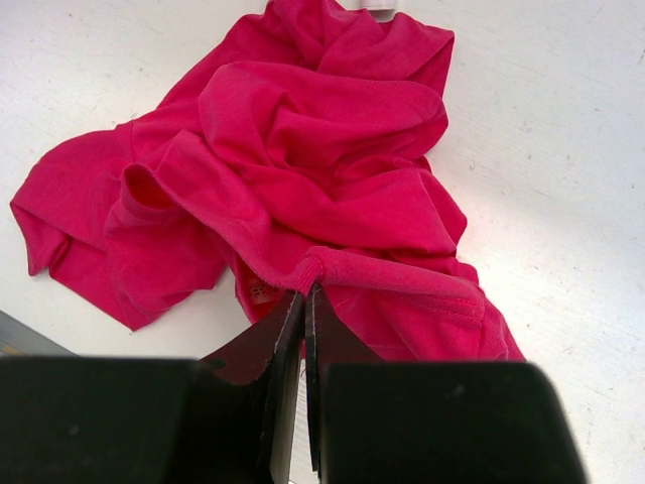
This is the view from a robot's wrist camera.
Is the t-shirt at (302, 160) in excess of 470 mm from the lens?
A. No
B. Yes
A.
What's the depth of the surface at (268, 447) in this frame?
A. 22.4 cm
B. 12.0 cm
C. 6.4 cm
C.
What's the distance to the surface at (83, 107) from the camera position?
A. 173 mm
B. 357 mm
B.
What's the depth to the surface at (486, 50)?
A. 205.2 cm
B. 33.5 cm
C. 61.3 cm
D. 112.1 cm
B.
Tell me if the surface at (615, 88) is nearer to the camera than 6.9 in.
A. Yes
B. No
B.
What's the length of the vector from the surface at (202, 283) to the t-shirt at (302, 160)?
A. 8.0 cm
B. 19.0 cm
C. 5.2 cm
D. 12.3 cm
D.
